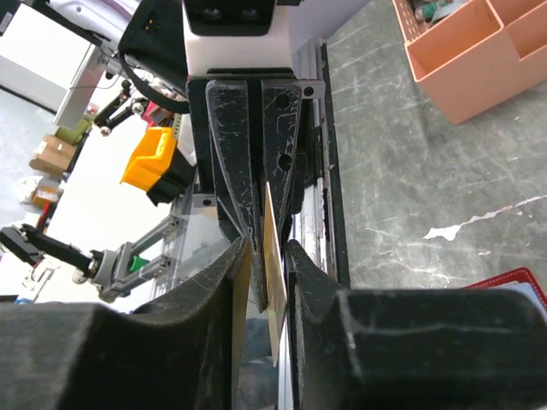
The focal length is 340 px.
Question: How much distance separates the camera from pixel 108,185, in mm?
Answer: 1690 mm

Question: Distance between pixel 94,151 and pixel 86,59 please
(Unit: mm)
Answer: 1668 mm

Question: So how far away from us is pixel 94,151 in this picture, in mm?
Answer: 2380 mm

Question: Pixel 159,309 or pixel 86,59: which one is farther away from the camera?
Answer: Pixel 86,59

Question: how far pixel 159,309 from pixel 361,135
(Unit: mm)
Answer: 474 mm

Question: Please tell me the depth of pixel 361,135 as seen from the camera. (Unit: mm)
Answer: 506 mm

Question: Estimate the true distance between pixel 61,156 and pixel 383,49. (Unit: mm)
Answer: 2904 mm

